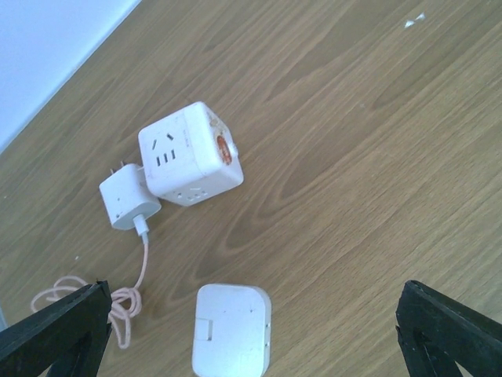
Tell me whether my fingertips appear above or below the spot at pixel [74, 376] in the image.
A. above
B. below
A.
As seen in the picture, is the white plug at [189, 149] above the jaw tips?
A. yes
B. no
A.
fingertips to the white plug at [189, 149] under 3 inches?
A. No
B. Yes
A.
